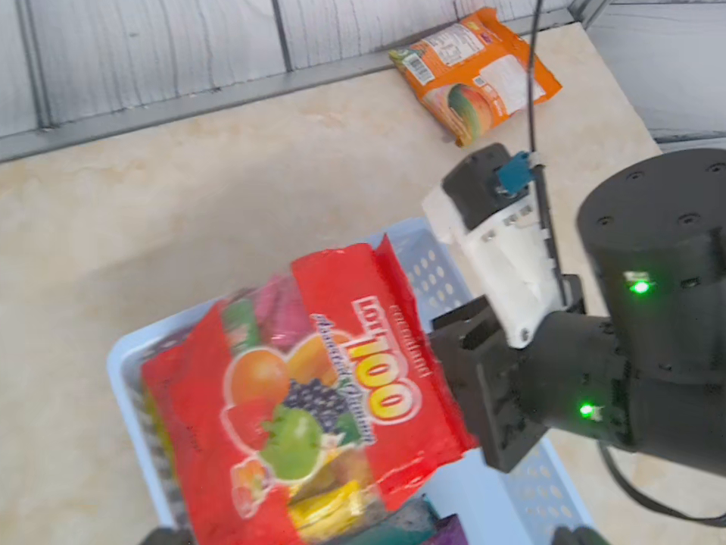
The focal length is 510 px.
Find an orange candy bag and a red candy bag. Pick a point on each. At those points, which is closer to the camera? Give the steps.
Orange candy bag: pixel (463, 69), depth ~ 55.8 cm
Red candy bag: pixel (306, 410), depth ~ 30.1 cm
Compare the depths: 30.1 < 55.8
Closer: red candy bag
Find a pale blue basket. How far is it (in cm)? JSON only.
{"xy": [514, 508], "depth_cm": 41.9}
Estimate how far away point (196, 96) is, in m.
0.500
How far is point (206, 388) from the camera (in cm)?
29.1
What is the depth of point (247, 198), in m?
0.465
